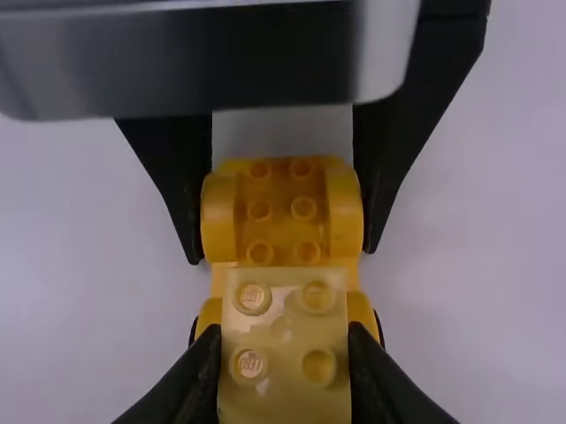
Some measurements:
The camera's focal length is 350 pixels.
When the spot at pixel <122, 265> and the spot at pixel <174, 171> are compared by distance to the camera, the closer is the spot at pixel <174, 171>.
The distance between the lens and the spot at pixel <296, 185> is 11.8 centimetres.
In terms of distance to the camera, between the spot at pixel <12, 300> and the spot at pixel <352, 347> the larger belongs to the spot at pixel <12, 300>.
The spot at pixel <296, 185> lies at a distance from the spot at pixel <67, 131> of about 12.4 centimetres.
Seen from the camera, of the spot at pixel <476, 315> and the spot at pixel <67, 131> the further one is the spot at pixel <67, 131>.
